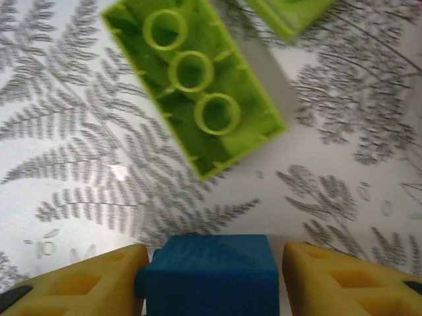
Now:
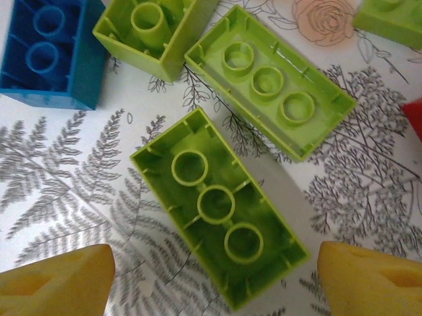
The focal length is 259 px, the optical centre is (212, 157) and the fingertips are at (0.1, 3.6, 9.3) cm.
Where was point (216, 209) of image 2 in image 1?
[194, 81]
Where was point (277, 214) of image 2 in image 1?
[257, 84]
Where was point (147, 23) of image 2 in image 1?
out of view
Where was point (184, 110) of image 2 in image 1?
out of view
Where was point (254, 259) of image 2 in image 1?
[227, 129]
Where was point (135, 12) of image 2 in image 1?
out of view
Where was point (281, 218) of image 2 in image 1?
[261, 90]
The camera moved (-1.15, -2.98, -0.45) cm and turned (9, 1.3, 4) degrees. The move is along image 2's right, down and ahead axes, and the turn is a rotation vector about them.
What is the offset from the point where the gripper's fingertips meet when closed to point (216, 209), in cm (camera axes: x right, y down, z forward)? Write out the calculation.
Same point in image 1: (194, 81)
Lens distortion: small
Without the rotation = (194, 81) rotated by (-9, -1.3, -4) degrees = (185, 125)
Shift in y = 125 − 209 = -84 px
Pixels from centre = 125 − 157 = -32 px
Depth = (focal length × move down − pixels from centre × move ahead) ÷ shift = (259 × (-2.98) − (-32) × (-0.45)) ÷ (-84) = (-771.82 − 14.4) ÷ (-84) = -786.22 ÷ (-84) = 9.4 cm
Right of the camera = (x − centre x) × depth ÷ focal length = (216 − 212) × 9.4 ÷ 259 = 0.1 cm
Down from the camera = (y − centre y) × depth ÷ focal length = (209 − 157) × 9.4 ÷ 259 = 1.9 cm
Offset = (right, down, depth) − fingertips = (0.1, 1.9, 9.4) − (0.1, 3.6, 9.3) = (0.0, -1.7, 0.1) cm
Between the fingers? maybe
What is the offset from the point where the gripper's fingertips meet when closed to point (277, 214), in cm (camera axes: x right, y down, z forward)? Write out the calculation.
Same point in image 1: (257, 84)
Lens distortion: small
Without the rotation = (257, 84) rotated by (-9, -1.3, -4) degrees = (246, 124)
Shift in y = 124 − 214 = -90 px
Pixels from centre = 124 − 157 = -33 px
Depth = (focal length × move down − pixels from centre × move ahead) ÷ shift = (259 × (-2.98) − (-33) × (-0.45)) ÷ (-90) = (-771.82 − 14.85) ÷ (-90) = -786.67 ÷ (-90) = 8.7 cm
Right of the camera = (x − centre x) × depth ÷ focal length = (277 − 212) × 8.7 ÷ 259 = 2.2 cm
Down from the camera = (y − centre y) × depth ÷ focal length = (214 − 157) × 8.7 ÷ 259 = 1.9 cm
Offset = (right, down, depth) − fingertips = (2.2, 1.9, 8.7) − (0.1, 3.6, 9.3) = (2.1, -1.7, -0.6) cm
Between the fingers? maybe
